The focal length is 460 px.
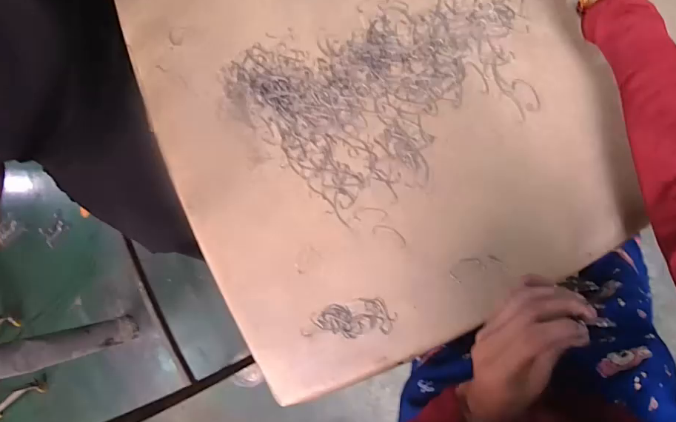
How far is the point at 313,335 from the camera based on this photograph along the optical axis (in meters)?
0.517

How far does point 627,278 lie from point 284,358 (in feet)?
1.713

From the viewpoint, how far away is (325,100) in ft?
1.611

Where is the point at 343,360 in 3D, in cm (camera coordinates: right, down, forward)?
(0.4, 17.0, 49.7)

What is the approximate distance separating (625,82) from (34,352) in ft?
6.304

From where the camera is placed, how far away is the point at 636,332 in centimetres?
49.0

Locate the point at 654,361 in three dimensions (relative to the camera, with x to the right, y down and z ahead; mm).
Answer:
(380, 200, 439)

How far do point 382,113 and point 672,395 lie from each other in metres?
0.495

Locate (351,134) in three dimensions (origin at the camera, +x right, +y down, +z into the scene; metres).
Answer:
(0.014, -0.082, 0.482)

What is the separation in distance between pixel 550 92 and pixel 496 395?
28.1cm

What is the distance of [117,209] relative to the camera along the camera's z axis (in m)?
0.815

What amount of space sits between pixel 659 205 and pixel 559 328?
0.116 metres

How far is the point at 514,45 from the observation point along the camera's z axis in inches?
15.90

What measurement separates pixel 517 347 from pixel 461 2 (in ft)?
1.110

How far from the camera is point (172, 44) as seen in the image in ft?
1.954

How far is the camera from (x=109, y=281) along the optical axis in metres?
1.737

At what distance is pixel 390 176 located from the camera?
18.39 inches

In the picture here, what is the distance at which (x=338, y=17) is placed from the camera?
1.586 feet
